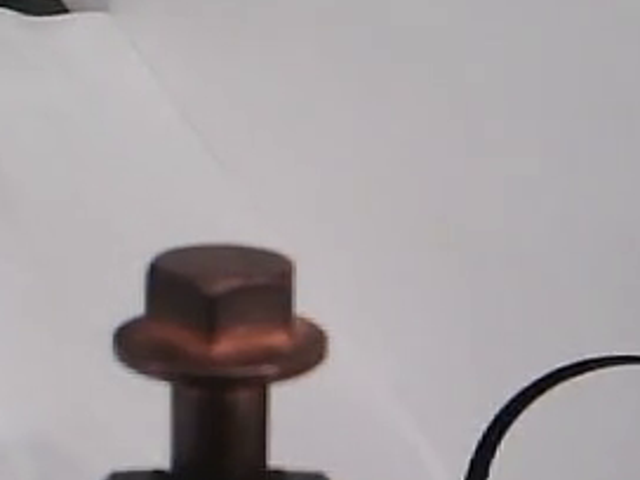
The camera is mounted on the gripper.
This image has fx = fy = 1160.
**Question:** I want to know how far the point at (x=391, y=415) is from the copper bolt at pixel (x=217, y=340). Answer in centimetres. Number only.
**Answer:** 69.4

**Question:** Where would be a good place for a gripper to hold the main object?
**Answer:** On two opposite flat sides of its head.

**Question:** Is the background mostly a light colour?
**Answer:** Yes, it's mostly pale grey.

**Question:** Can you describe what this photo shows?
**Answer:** A coppery-brown flanged bolt with a hexagonal head stands upright, with something dark at its base. A thin black curved object is at the lower right, and the background is a plain, pale surface.

